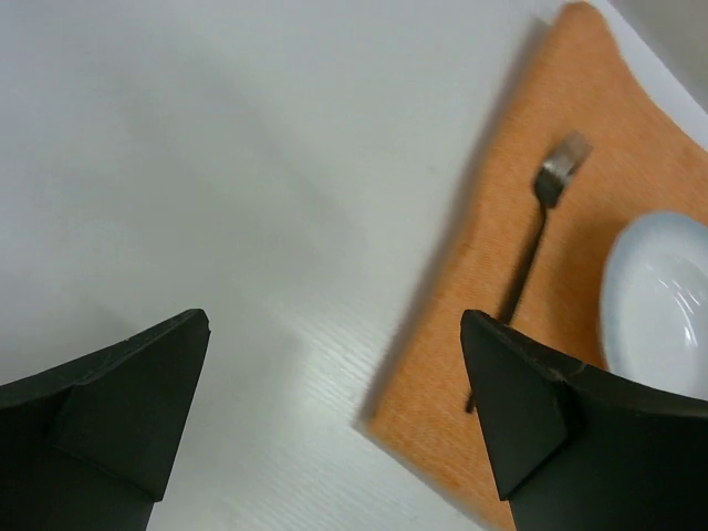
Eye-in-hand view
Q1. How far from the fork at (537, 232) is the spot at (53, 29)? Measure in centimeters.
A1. About 29.6 centimeters.

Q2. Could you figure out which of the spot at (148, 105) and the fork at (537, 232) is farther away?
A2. The fork at (537, 232).

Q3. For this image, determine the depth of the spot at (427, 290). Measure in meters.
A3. About 0.262 meters.

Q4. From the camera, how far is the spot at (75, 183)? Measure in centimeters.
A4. About 20.1 centimeters.

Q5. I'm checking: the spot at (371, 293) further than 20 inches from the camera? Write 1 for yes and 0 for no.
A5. 0

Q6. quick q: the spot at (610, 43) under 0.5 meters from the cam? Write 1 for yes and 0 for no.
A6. 1

